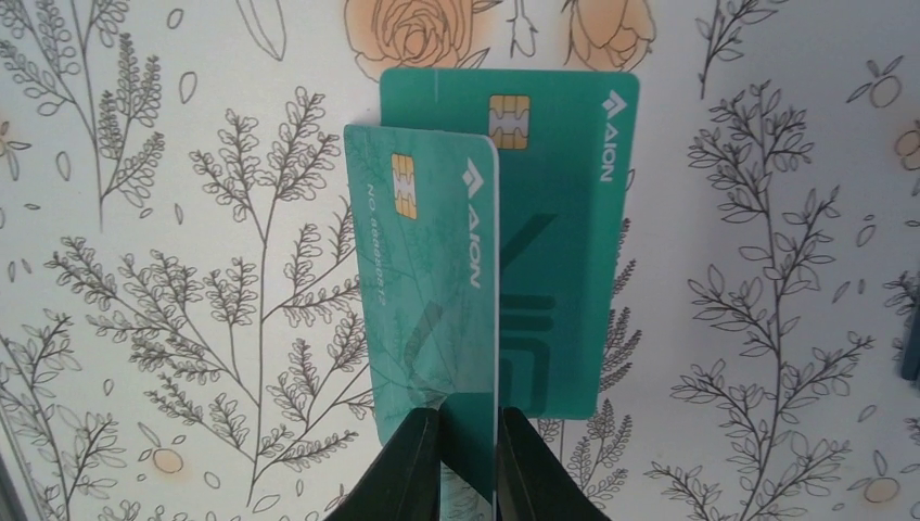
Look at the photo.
would 5.8 cm of forward travel leave the gripper short of the teal card at column 553, row 116
Options: Yes | No
No
what's the side-to-side gap from the fingers to the teal card at column 553, row 116
1.6 cm to the right
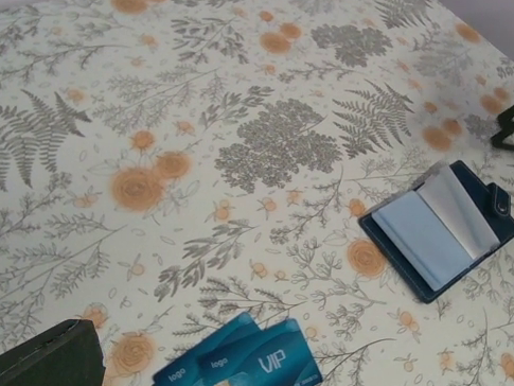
would 30 cm of forward travel leave the gripper short of the blue card at column 260, row 369
Options: No | Yes
No
what's the side-to-side gap from the fingers to the blue card at column 260, row 369
Options: 4.0 cm to the left | 4.0 cm to the right
4.0 cm to the left
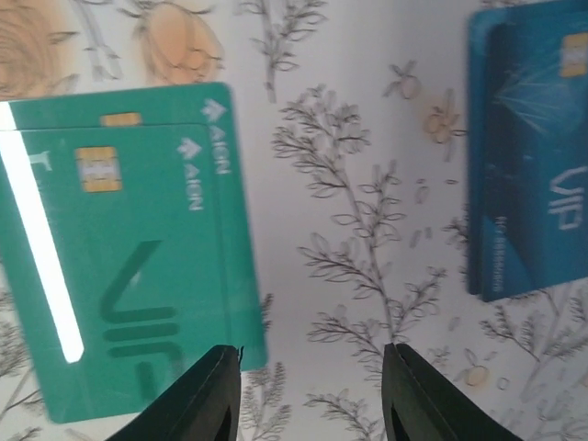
would 3 cm of forward travel leave the gripper short of the card at column 570, row 60
Options: No | Yes
Yes
what's the side-to-side gap from the fingers to the card at column 570, row 60
Options: 7.0 cm to the left | 7.0 cm to the right
7.0 cm to the right
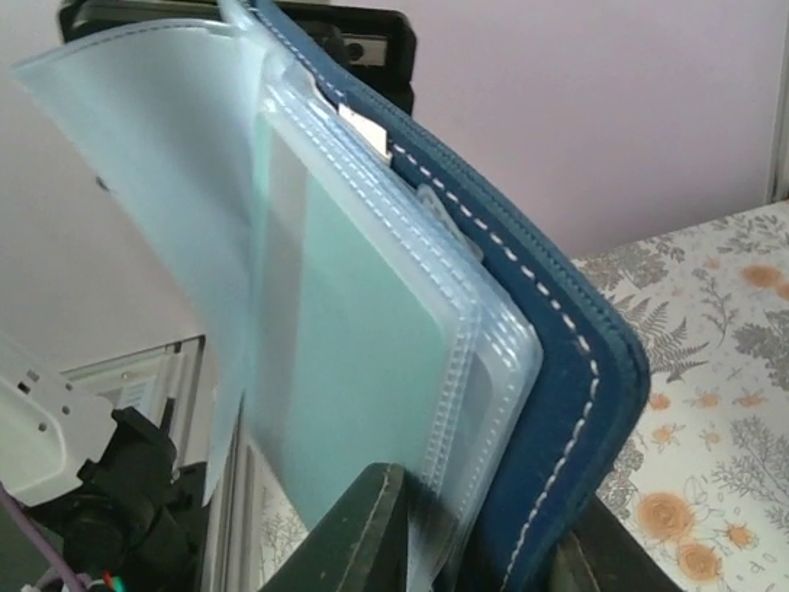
what's the side-to-side gap from the fingers to the card holder at column 591, row 391
1.2 cm to the right
